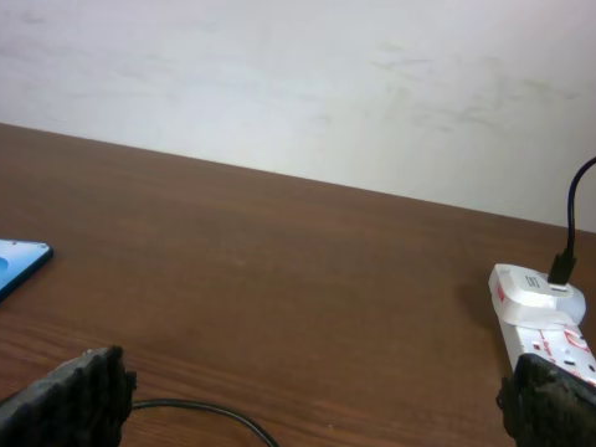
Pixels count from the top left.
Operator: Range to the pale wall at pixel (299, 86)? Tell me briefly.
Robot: Measured from the camera, the pale wall at pixel (299, 86) is 57.3 cm away.
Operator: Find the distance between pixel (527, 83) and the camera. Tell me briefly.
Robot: Along the camera's viewing axis, pixel (527, 83) is 50.2 cm out.
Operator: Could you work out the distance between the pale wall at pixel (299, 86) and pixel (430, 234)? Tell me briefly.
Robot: The distance separating the pale wall at pixel (299, 86) and pixel (430, 234) is roughly 27.5 cm.
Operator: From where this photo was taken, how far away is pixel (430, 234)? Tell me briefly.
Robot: Pixel (430, 234) lies at roughly 52.2 cm from the camera.
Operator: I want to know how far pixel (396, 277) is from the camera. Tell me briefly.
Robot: Measured from the camera, pixel (396, 277) is 43.0 cm away.
